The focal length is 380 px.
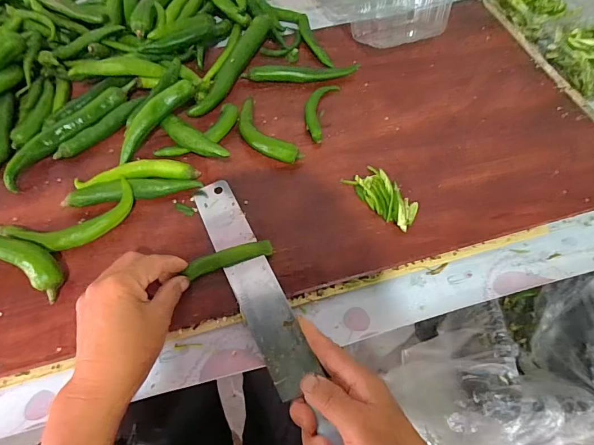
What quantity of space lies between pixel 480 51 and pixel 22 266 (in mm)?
606

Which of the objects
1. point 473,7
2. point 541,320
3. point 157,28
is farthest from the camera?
point 541,320

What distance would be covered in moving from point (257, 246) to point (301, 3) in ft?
1.44

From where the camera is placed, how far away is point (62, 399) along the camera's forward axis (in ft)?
0.85

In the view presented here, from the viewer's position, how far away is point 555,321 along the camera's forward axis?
2.982ft

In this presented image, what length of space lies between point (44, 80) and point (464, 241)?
21.10 inches

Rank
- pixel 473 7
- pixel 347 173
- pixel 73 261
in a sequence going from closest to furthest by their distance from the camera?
pixel 73 261 → pixel 347 173 → pixel 473 7

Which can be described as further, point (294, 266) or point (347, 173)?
point (347, 173)

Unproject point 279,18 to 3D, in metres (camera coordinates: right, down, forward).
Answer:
(-0.026, -0.298, 0.554)

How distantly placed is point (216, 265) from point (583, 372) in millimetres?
781

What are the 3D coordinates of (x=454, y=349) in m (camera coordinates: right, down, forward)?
(0.350, 0.285, 0.872)

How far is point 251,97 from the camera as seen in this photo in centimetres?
47.4

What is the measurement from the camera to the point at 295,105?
477mm

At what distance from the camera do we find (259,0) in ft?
1.79

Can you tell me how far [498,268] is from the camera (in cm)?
39.7

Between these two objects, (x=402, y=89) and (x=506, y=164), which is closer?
(x=506, y=164)

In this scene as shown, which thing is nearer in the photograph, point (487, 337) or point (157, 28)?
point (157, 28)

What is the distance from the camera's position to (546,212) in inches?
16.63

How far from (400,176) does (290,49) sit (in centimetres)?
23.8

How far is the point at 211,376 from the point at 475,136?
399mm

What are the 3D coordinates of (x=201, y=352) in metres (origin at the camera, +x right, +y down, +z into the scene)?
(-0.089, 0.120, 0.342)

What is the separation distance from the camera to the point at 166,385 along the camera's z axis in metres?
0.32

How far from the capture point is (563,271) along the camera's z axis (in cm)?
38.5
